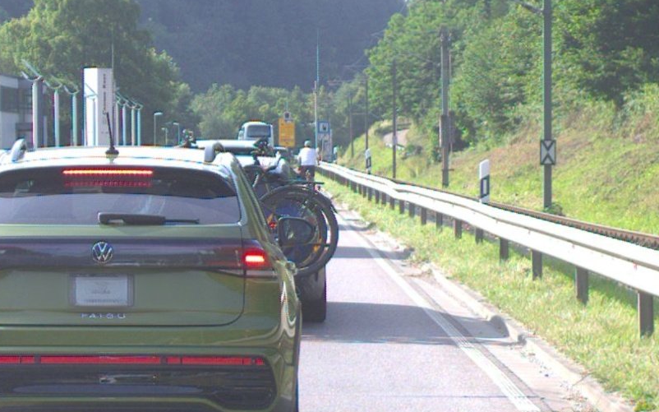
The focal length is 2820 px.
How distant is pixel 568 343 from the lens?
2127 cm

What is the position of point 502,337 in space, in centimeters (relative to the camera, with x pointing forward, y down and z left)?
(2354, 109, -144)

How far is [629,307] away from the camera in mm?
23709

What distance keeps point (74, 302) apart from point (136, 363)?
1.18 ft

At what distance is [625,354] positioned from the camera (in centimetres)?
1945

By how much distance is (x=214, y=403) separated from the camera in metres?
11.4

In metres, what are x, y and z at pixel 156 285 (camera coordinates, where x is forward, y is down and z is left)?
(11.47, 0.32, 0.71)

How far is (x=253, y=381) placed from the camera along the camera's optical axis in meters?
11.5

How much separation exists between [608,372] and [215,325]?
755cm

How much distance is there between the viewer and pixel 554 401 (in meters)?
17.6

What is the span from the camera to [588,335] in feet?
68.6

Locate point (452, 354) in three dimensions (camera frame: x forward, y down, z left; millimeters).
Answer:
(21407, 1119, -929)

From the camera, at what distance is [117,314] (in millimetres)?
11561

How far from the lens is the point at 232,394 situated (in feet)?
37.5
